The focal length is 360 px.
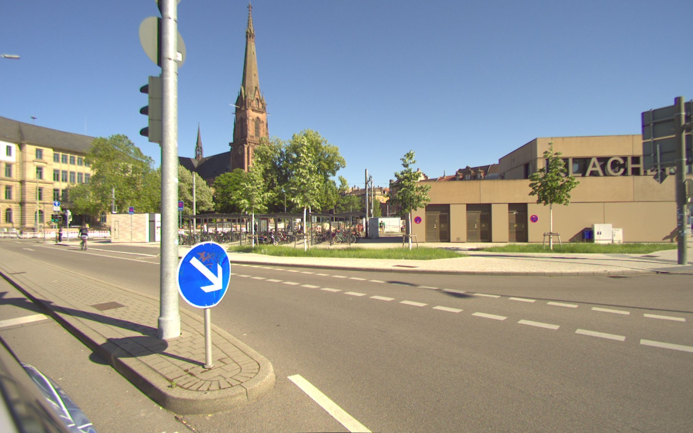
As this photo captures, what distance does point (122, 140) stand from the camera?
7903 cm

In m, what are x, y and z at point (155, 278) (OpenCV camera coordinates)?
(-5.36, 1.77, 10.38)

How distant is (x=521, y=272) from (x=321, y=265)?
6.55 m

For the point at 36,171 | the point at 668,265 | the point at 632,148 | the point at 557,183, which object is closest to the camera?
the point at 668,265

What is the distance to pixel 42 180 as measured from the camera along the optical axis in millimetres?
79279

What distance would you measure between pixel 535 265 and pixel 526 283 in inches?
184

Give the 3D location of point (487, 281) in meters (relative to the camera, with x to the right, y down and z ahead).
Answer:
(3.84, 1.70, 9.45)

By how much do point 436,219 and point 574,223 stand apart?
9.60 meters

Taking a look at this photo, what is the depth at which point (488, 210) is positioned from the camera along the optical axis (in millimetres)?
26980

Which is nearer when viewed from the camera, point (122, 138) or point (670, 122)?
point (670, 122)

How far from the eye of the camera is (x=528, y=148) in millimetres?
27669

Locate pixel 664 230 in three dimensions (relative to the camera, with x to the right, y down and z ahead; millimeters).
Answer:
(22636, 1035, 25190)

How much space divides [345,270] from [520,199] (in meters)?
19.5

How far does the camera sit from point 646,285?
869 centimetres

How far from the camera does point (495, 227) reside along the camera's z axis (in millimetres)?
26549

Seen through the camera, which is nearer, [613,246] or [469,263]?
[469,263]

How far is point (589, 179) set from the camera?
1017 inches

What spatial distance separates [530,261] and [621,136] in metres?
18.4

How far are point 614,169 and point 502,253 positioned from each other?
14.2 meters

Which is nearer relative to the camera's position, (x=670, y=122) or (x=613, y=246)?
(x=670, y=122)

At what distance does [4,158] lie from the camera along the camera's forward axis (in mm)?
73819

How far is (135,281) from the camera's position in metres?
9.58

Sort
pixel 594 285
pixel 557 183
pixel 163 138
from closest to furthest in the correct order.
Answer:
pixel 163 138 < pixel 594 285 < pixel 557 183
